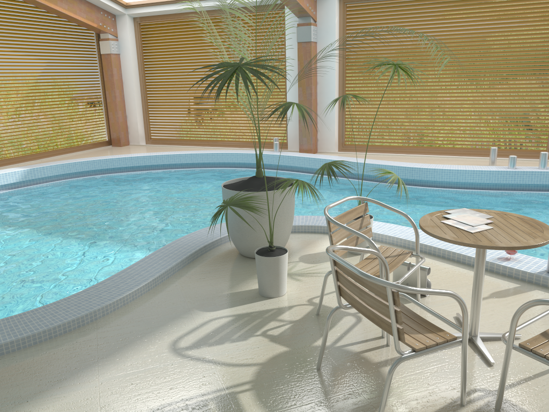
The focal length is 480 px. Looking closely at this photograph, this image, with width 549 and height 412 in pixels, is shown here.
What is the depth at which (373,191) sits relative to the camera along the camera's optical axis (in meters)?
7.64

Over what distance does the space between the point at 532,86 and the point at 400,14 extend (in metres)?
9.01

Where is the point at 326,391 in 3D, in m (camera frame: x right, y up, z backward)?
(0.27, -0.95, -2.44)

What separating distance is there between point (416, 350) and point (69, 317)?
7.27 ft

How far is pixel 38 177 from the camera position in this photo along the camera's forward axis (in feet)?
28.9

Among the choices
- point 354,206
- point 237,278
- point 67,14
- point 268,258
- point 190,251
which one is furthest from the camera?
point 67,14

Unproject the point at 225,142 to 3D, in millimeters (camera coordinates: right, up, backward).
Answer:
(-1144, 1469, -11087)

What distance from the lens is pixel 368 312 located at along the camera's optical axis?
2.27m

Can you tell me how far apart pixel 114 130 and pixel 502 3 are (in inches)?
345

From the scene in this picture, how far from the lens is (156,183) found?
8.67m

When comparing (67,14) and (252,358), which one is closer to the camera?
(252,358)

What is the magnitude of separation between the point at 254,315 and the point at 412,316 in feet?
3.84

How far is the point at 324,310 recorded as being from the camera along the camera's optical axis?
3.28 m

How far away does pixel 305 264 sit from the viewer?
408 cm

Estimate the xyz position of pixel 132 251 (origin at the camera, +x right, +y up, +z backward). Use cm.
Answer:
(-157, -51, -525)

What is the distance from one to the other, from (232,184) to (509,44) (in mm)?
6695

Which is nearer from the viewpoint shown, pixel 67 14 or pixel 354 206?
pixel 354 206

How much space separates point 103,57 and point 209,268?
895cm

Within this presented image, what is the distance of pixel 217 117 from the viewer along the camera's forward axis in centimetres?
1127

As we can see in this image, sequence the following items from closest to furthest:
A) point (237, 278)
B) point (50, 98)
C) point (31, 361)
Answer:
point (31, 361) < point (237, 278) < point (50, 98)

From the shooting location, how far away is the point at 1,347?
2837mm

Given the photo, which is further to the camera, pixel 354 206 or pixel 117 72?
pixel 117 72

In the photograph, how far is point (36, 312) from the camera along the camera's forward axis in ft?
10.5
